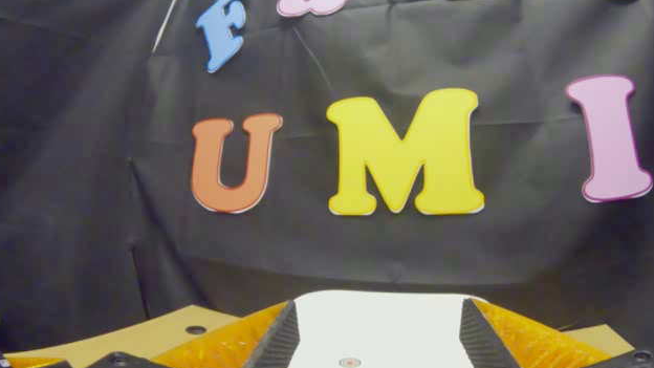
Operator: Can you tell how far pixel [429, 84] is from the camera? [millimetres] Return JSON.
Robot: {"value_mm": 675}
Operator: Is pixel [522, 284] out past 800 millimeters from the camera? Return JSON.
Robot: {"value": false}
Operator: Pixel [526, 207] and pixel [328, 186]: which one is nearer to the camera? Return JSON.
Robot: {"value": "pixel [526, 207]"}
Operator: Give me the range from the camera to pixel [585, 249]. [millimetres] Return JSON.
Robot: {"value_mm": 514}
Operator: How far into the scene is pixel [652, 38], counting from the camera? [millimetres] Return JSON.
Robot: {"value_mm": 400}
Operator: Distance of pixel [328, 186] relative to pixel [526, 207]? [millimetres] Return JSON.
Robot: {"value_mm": 433}
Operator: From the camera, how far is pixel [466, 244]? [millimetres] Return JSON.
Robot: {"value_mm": 631}
